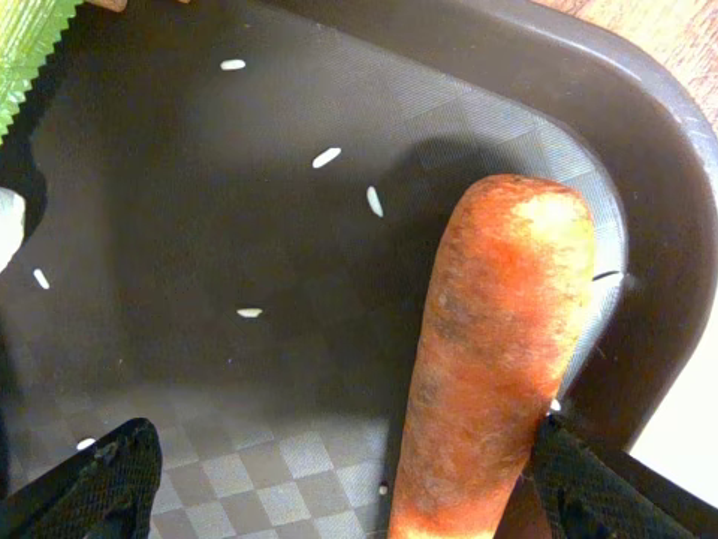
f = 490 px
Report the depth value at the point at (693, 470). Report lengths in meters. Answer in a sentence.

The depth of the point at (693, 470) is 0.115 m.

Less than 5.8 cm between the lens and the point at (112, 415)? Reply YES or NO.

NO

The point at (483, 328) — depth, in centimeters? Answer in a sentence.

The point at (483, 328) lies at roughly 8.9 cm from the camera.

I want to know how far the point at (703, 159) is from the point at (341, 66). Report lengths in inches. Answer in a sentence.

The direct distance between the point at (703, 159) and the point at (341, 66) works out to 2.8 in.

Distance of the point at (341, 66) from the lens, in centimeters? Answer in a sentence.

The z-distance from the camera to the point at (341, 66) is 10.7 cm.

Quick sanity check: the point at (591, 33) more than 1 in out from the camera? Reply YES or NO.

YES

